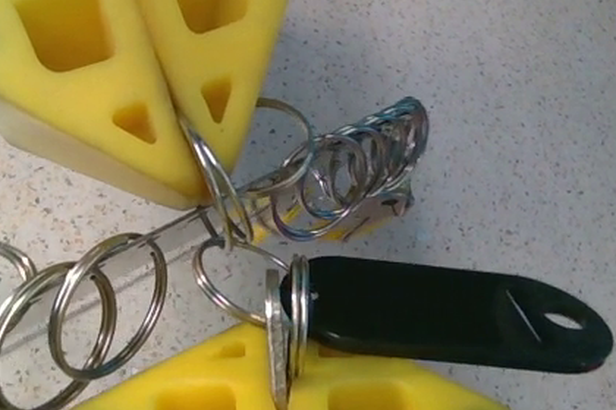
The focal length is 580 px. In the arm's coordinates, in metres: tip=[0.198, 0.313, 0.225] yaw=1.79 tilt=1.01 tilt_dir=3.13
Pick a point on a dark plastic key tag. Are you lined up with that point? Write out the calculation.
Dark plastic key tag: at (451, 318)
Spot straight below the gripper: (285, 353)
Error right in the image ≈ 0.017 m
Error up in the image ≈ 0.002 m
Image right, in the arm's axes = (cos(yaw), sin(yaw)) = (cos(1.79), sin(1.79)) = (-0.217, 0.976)
Image up, in the arm's axes = (-sin(yaw), cos(yaw)) = (-0.976, -0.217)
Move = error right × image right + error up × image up = 0.017 × (-0.217, 0.976) + 0.002 × (-0.976, -0.217) = (-0.006, 0.016) m
New position = tip + move = (0.198, 0.313) + (-0.006, 0.016) = (0.192, 0.329) m
Length of the move = √((-0.006)² + 0.016²) = 0.017 m
Lined up (within 0.02 m)? 0.017 < 0.02, so yes
